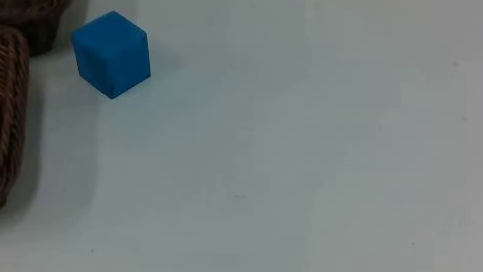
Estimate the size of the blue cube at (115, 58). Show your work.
Real size: about 6.7 cm
Endpoints: (94, 20), (131, 86)
Apparent size = sqrt((131 - 94)^2 + (86 - 20)^2) = 76 px
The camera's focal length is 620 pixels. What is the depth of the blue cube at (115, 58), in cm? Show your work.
Depth = focal length * real size / apparent size = 620 * 6.7 / 76 = 54.7 cm
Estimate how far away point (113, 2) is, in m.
0.668
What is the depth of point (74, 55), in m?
0.613
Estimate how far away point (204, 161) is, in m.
0.519
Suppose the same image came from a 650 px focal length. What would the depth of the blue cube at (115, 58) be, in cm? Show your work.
Depth = focal length * real size / apparent size = 650 * 6.7 / 76 = 57.3 cm
